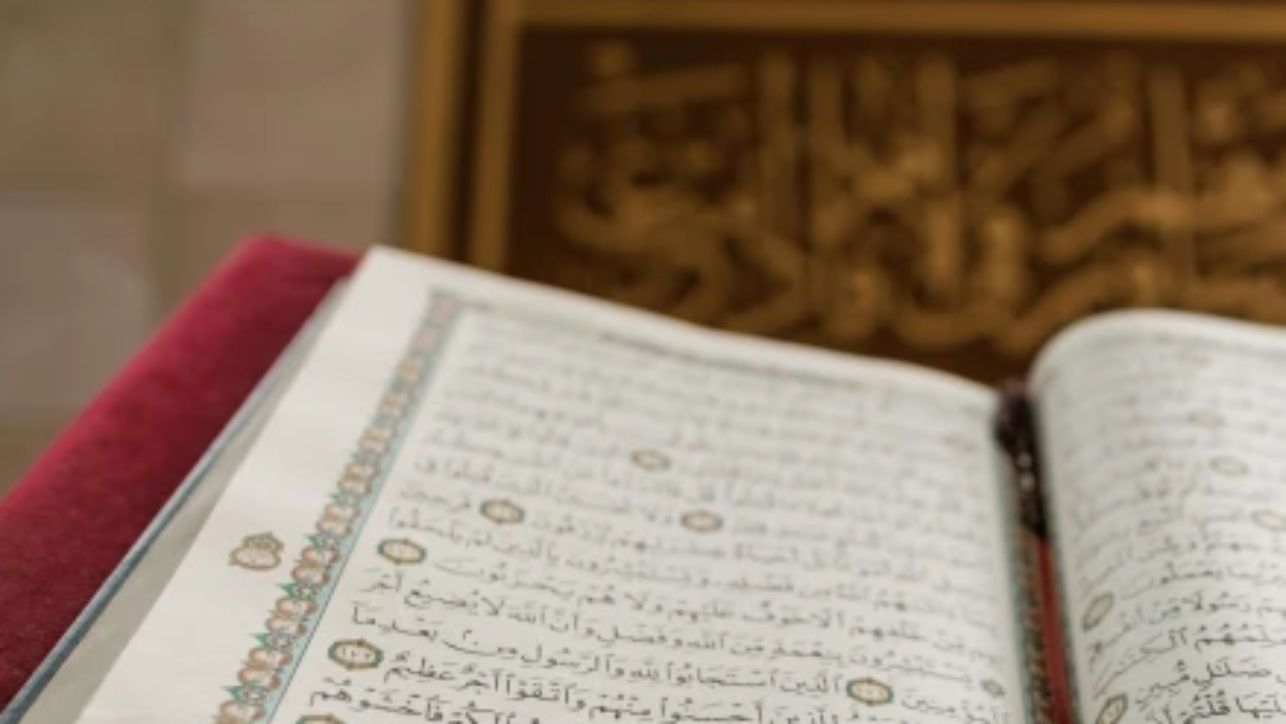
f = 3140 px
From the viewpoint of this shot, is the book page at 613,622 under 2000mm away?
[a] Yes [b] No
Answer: a
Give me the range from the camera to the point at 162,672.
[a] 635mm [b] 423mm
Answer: a
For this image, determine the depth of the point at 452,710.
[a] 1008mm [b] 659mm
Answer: b
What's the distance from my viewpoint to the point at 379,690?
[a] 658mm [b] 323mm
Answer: a
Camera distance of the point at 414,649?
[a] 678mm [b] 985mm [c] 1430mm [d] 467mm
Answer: a
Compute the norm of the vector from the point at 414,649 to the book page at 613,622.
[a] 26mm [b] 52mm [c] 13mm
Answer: b
